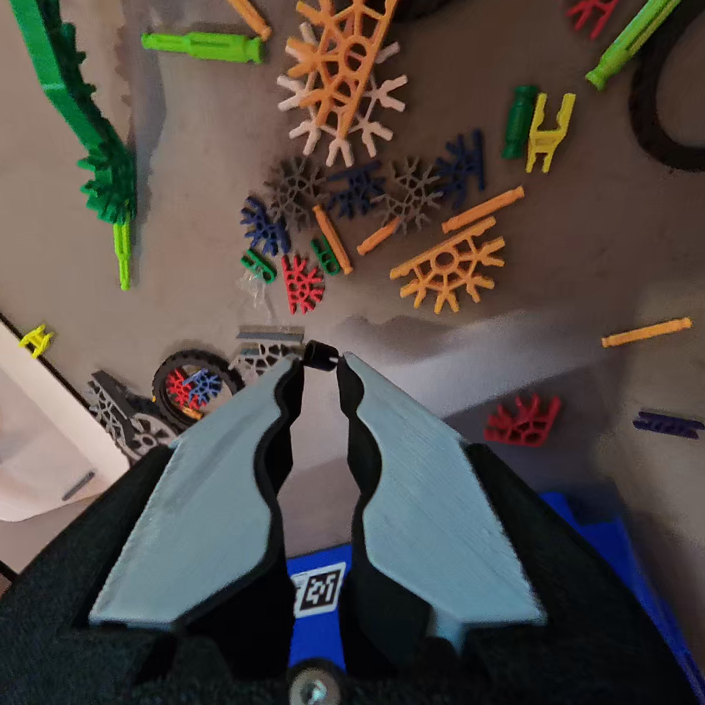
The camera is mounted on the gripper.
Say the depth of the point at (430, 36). about 13.8 cm
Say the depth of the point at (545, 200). about 15.3 cm
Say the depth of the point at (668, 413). about 18.0 cm
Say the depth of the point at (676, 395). about 17.6 cm
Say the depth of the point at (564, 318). about 16.9 cm
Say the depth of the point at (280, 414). about 10.3 cm
